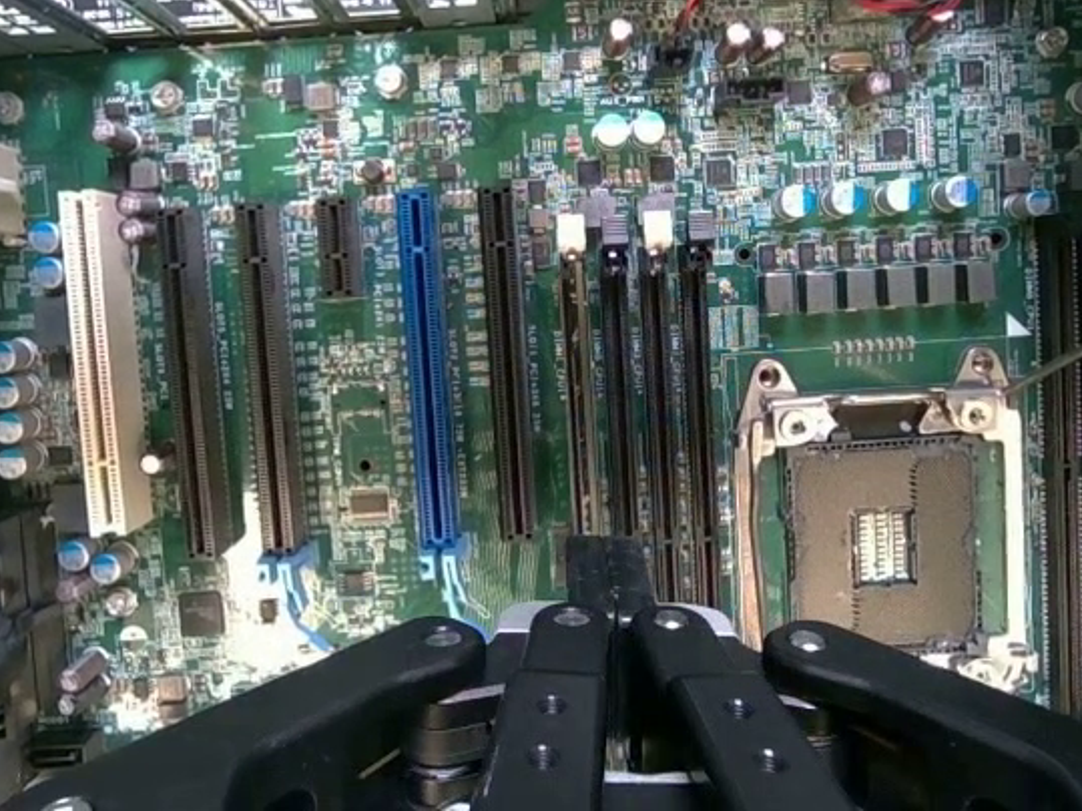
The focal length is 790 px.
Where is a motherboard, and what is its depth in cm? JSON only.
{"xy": [392, 314], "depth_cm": 20.9}
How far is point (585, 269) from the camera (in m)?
0.205
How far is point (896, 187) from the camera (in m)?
0.199
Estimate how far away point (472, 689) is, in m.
0.103
